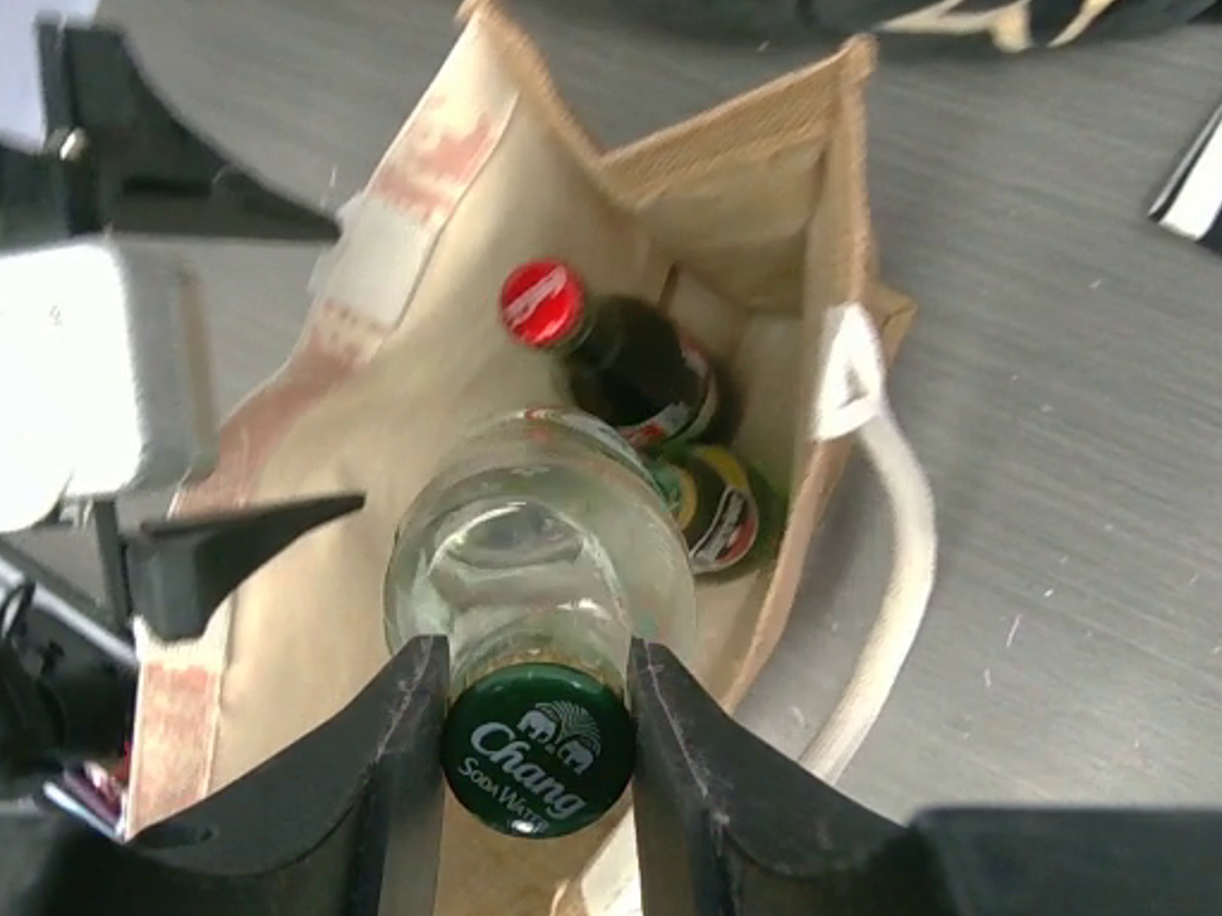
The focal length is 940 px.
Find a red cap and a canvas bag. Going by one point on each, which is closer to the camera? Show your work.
Red cap: at (541, 292), depth ~ 28.9 cm
Canvas bag: at (725, 218), depth ~ 32.0 cm
Depths: 28.9 < 32.0
Closer to the camera: red cap
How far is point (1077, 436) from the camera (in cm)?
45.6
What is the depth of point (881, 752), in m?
0.485
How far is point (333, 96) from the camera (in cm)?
59.9
